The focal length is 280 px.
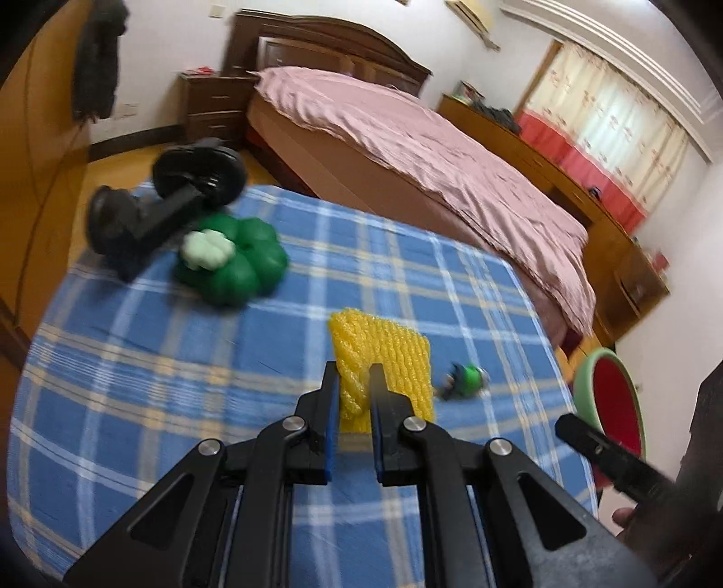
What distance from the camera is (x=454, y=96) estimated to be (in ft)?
8.758

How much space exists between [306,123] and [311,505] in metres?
1.273

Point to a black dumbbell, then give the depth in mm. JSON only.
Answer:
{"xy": [176, 204], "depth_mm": 184}

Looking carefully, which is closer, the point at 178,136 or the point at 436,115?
the point at 178,136

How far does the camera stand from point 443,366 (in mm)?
232

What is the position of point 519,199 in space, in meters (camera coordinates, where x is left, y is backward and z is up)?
(-0.742, -1.066, 0.459)

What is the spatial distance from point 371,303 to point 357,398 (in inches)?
5.81

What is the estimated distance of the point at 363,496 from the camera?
142mm

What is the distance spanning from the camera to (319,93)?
1169mm

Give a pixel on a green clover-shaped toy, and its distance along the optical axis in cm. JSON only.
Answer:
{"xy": [235, 267], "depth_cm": 18.8}

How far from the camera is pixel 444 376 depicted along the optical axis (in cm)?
22.6

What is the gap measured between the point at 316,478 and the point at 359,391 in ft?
0.161

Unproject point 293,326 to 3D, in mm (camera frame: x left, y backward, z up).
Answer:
(49, -207, -20)

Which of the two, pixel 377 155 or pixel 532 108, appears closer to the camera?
pixel 377 155

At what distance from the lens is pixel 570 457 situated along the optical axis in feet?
0.669

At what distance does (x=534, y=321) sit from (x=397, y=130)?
1168mm

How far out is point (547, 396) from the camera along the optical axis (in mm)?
252

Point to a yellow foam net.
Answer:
(389,353)

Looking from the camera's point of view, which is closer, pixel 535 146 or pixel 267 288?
pixel 267 288

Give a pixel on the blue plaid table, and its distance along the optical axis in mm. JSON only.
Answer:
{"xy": [136, 362], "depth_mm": 140}

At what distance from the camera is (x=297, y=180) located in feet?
3.963
